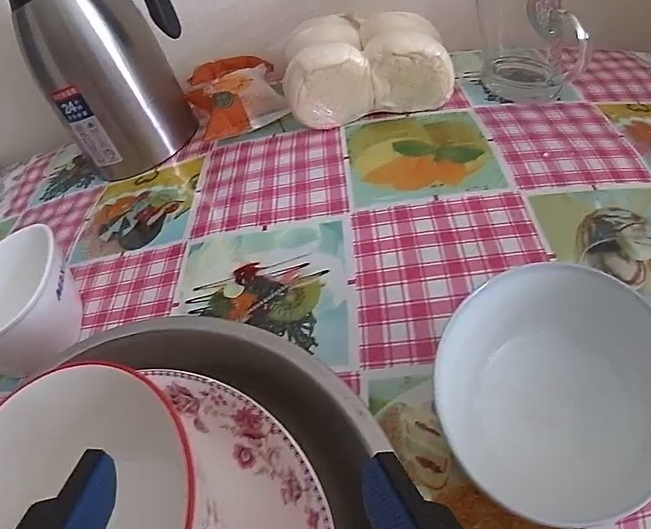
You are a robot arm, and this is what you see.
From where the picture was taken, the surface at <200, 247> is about 13.1 inches away.
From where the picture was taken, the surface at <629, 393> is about 6.6 inches away.
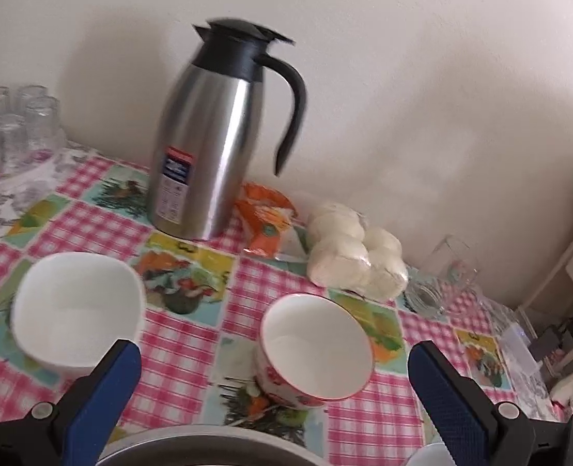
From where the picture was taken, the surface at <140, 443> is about 5.8 inches away.
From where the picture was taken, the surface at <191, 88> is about 12.4 inches away.
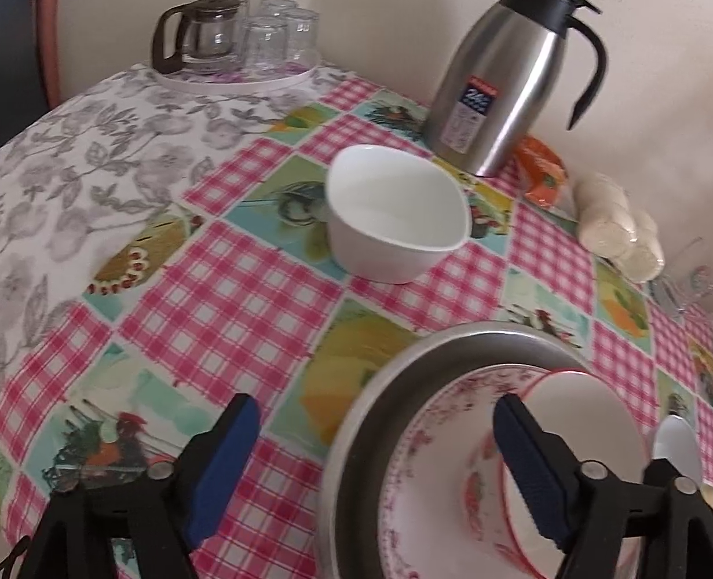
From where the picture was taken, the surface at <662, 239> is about 18.7 inches away.
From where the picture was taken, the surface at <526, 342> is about 8.3 inches away.
